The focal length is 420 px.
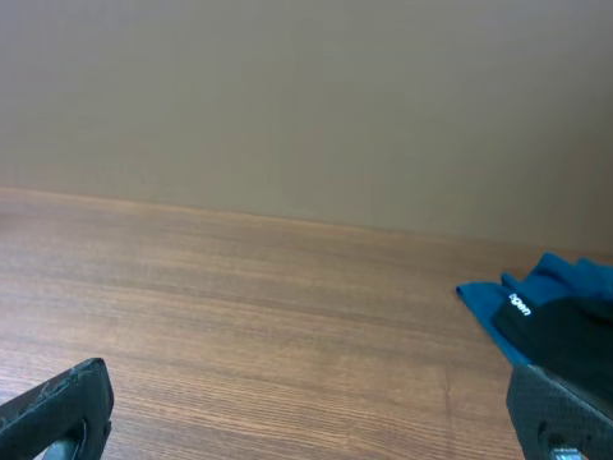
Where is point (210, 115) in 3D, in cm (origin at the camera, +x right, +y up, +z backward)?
(-13.5, 16.1, -58.8)

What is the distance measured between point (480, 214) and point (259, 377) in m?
0.399

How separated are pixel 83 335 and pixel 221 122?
334 mm

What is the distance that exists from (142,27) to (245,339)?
435mm

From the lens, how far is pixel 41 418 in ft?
0.234

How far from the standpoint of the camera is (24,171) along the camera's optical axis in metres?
0.682

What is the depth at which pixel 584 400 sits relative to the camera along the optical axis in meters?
0.071

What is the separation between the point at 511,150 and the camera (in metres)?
0.537

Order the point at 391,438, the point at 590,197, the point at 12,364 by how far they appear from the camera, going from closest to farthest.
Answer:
the point at 391,438 < the point at 12,364 < the point at 590,197

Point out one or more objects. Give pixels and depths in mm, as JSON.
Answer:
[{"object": "plain beige wall", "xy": [323, 90], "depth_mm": 546}]

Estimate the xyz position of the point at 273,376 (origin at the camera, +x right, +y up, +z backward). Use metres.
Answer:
(-0.027, -0.123, -0.350)

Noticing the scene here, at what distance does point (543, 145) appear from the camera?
528mm

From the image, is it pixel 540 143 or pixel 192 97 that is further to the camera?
pixel 192 97

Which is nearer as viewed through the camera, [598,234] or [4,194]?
[598,234]

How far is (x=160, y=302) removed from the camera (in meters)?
0.436

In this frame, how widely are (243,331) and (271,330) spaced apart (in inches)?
1.06

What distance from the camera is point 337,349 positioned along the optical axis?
0.383 m

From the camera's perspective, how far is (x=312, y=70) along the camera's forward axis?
21.17 inches
